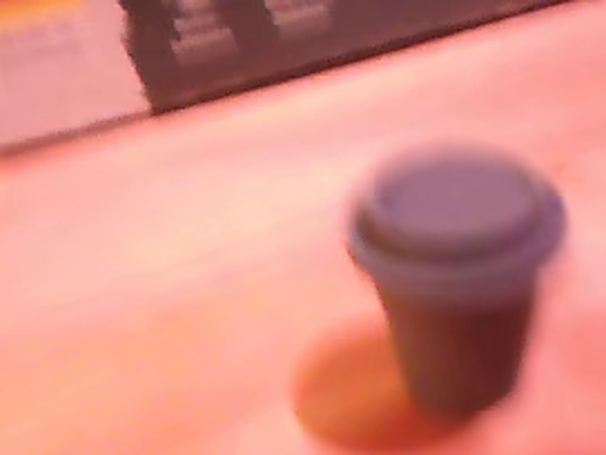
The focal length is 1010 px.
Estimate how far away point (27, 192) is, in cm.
23.0
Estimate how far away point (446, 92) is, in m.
0.258
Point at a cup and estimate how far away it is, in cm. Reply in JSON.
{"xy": [457, 226], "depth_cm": 14.9}
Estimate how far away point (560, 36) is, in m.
0.279
